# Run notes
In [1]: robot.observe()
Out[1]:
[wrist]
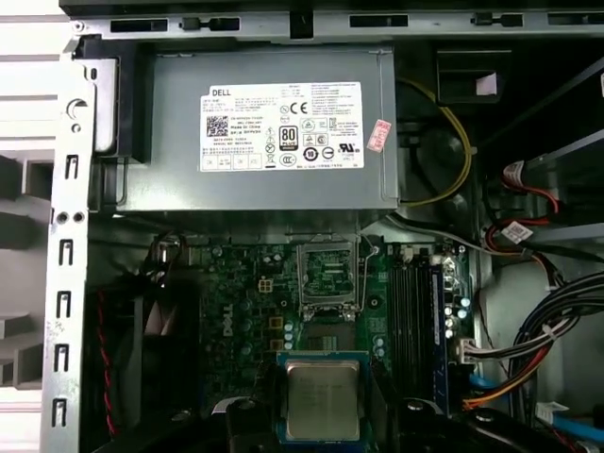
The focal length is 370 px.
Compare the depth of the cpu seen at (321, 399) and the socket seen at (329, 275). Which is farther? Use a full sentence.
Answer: Between the cpu seen at (321, 399) and the socket seen at (329, 275), the one lying at greater depth is the socket.
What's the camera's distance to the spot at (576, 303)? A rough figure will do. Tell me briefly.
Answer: The spot at (576, 303) is at a depth of 0.24 meters.
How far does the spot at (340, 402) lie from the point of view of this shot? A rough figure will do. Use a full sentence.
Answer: By my estimate, the spot at (340, 402) is 0.15 meters from the camera.
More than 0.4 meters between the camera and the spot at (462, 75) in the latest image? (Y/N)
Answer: N
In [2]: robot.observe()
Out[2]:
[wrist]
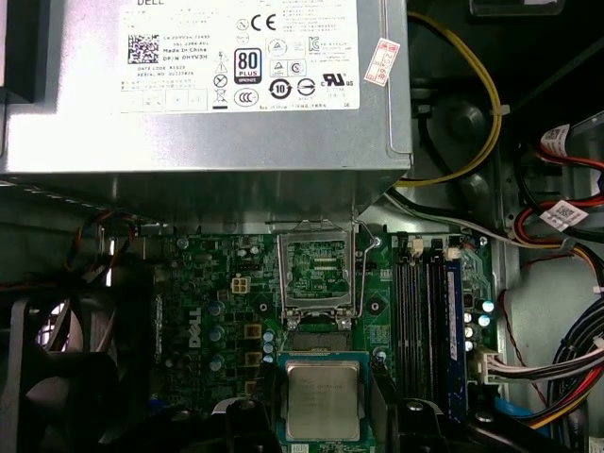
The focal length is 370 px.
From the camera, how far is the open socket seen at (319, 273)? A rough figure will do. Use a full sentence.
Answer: The depth of the open socket seen at (319, 273) is 0.25 meters.
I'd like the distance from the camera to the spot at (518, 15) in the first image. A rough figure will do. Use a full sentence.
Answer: The spot at (518, 15) in the first image has a depth from the camera of 0.17 meters.
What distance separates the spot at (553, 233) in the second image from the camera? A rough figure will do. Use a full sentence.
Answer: The estimated depth of the spot at (553, 233) in the second image from the camera is 0.23 meters.
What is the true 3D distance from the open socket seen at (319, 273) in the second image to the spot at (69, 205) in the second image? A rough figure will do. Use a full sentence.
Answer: The Euclidean distance from the open socket seen at (319, 273) in the second image to the spot at (69, 205) in the second image measures 0.15 meters.
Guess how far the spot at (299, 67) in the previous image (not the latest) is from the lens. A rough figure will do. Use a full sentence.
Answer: The distance from the camera to the spot at (299, 67) in the previous image (not the latest) is 0.18 meters.
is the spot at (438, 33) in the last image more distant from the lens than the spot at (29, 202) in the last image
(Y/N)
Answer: Y
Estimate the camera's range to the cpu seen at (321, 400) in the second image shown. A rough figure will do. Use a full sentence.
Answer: Measured from the camera, the cpu seen at (321, 400) in the second image shown is 0.15 meters away.
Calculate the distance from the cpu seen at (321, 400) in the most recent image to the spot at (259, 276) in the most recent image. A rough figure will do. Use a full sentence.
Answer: A string stretched from the cpu seen at (321, 400) in the most recent image to the spot at (259, 276) in the most recent image would measure 0.12 meters.
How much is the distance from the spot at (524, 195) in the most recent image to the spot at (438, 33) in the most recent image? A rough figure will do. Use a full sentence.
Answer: A string stretched from the spot at (524, 195) in the most recent image to the spot at (438, 33) in the most recent image would measure 0.10 meters.
